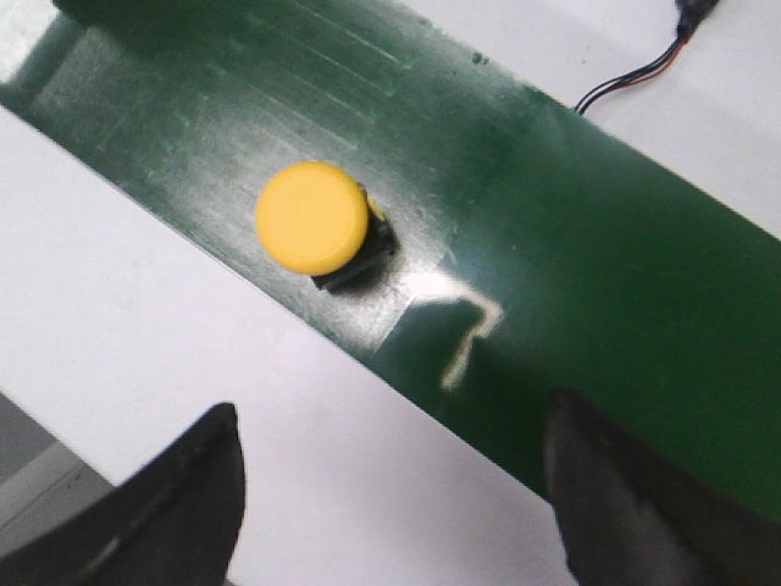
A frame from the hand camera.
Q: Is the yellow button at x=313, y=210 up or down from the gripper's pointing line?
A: Up.
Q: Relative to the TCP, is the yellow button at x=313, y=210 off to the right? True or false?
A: False.
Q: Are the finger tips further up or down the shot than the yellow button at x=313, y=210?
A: Down.
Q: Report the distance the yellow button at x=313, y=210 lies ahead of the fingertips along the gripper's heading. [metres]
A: 0.080 m.
